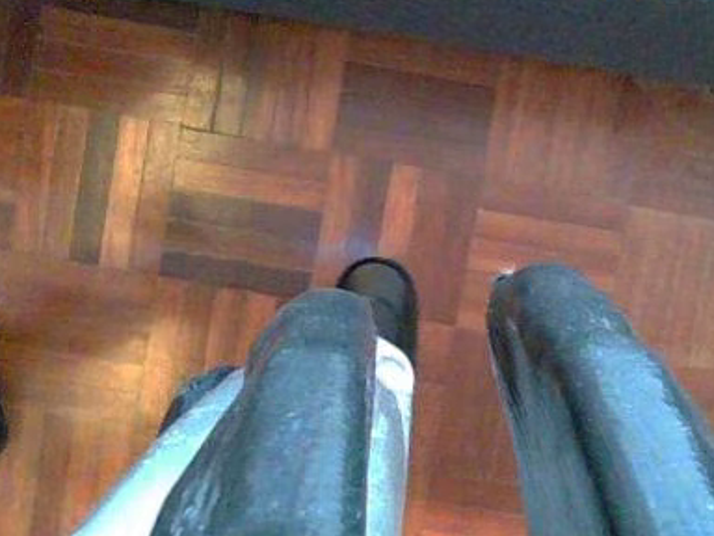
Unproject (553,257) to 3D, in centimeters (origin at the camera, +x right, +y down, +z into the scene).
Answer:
(17.7, -0.9, 66.1)

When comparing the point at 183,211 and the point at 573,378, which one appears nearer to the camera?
the point at 573,378

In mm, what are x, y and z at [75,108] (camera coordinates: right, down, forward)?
(-246, -139, 666)

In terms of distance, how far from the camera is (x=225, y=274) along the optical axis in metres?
0.672

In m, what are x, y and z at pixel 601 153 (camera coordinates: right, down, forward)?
(0.216, -0.101, 0.642)

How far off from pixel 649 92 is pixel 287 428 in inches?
25.49

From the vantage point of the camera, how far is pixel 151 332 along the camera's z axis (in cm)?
67.9

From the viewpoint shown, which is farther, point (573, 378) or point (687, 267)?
point (687, 267)

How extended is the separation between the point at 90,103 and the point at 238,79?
0.132m

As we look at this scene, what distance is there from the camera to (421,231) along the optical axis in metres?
0.659

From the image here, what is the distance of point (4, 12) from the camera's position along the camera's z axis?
0.657 m

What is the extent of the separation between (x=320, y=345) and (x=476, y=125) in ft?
1.924

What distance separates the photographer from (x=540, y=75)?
24.96 inches

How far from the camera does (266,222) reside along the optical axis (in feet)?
2.195

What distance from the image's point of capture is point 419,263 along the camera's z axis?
663mm

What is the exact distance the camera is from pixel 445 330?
2.193ft

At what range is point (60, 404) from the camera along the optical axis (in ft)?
2.264

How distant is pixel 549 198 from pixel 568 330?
1.969 ft

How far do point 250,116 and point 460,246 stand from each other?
0.217 meters

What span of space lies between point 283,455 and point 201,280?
62.6 cm
